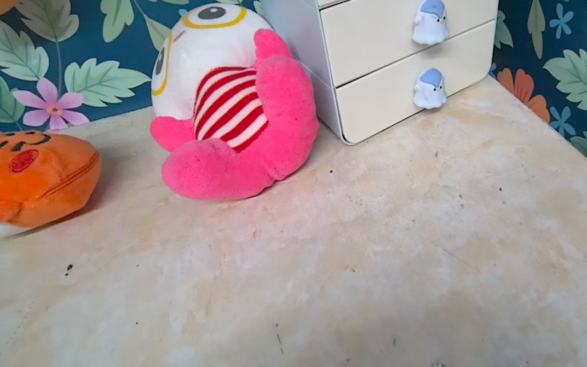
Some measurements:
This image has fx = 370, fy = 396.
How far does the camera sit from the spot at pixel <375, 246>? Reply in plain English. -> The distance from the camera to the spot at pixel <375, 246> is 24.0 centimeters.
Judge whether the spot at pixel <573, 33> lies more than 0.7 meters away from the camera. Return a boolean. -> false
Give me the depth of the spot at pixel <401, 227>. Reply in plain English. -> The spot at pixel <401, 227> appears at a camera distance of 24.6 centimeters.
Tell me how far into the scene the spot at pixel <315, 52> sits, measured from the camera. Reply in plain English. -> Along the camera's viewing axis, the spot at pixel <315, 52> is 27.1 centimeters out.
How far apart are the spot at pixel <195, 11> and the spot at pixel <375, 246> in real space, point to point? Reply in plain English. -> Between the spot at pixel <195, 11> and the spot at pixel <375, 246>, the distance is 22.6 centimeters.
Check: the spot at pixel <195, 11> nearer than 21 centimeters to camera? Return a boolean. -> false
